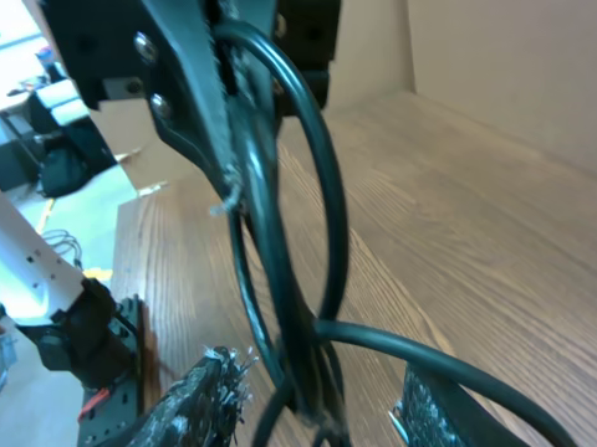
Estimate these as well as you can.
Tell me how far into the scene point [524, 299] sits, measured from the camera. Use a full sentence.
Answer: Relative to the camera, point [524, 299] sits at a depth of 48.0 cm.
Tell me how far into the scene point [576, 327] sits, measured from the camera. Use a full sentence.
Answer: Relative to the camera, point [576, 327] sits at a depth of 43.4 cm.
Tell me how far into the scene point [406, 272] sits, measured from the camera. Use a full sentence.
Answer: Relative to the camera, point [406, 272] sits at a depth of 57.1 cm.
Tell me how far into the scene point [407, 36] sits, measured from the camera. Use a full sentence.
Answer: Relative to the camera, point [407, 36] sits at a depth of 103.7 cm.
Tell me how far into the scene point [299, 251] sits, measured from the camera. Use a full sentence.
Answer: Relative to the camera, point [299, 251] sits at a depth of 67.7 cm.
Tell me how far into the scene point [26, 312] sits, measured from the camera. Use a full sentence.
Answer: Relative to the camera, point [26, 312] sits at a depth of 43.1 cm.
